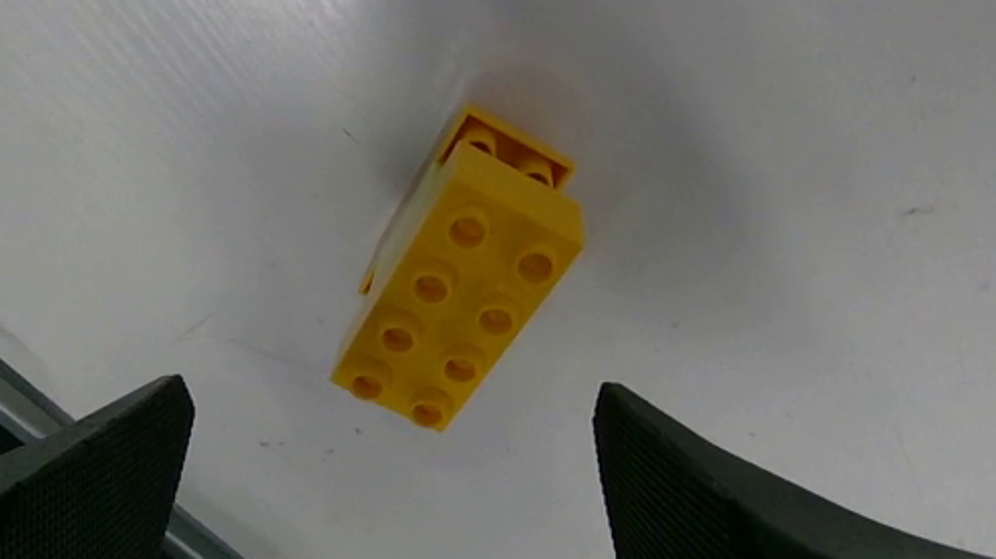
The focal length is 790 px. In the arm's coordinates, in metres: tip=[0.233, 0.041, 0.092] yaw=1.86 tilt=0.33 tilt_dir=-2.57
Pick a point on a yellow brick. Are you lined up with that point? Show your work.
Yellow brick: at (461, 296)
Going straight down, the gripper lands at: (407, 308)
Gap right in the picture ~ 0.012 m
Gap up in the picture ~ 0.003 m
Picture right, in the arm's axes = (cos(yaw), sin(yaw)) = (cos(1.86), sin(1.86)) = (-0.285, 0.958)
Picture up, in the arm's axes = (-sin(yaw), cos(yaw)) = (-0.958, -0.285)
Move = gap right * picture right + gap up * picture up = 0.012 * (-0.285, 0.958) + 0.003 * (-0.958, -0.285) = (-0.006, 0.011) m
New position = tip + move = (0.233, 0.041) + (-0.006, 0.011) = (0.227, 0.052) m
Length of the move = sqrt((-0.006)**2 + 0.011**2) = 0.013 m
Lined up (within 0.02 m)? 0.013 < 0.02, so yes
